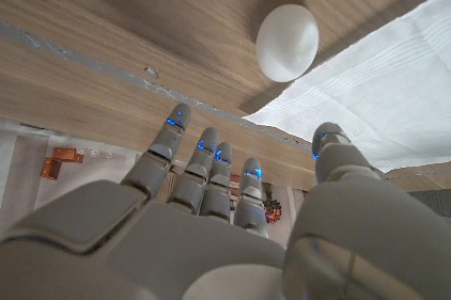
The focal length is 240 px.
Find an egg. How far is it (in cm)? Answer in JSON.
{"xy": [286, 41], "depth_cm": 15.3}
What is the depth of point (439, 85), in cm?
23.5
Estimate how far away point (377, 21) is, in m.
0.17
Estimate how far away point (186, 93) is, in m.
0.28
